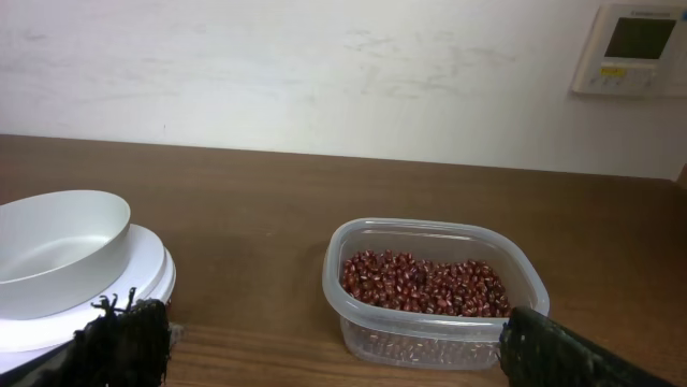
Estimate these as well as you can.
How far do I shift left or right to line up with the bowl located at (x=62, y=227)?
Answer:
25.3 cm left
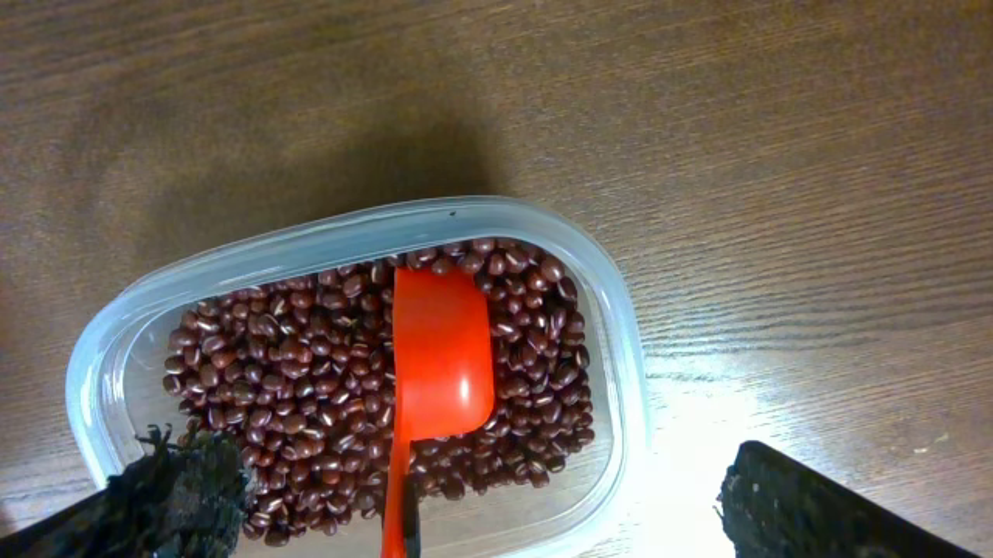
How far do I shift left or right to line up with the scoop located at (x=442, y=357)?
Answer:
1.4 cm left
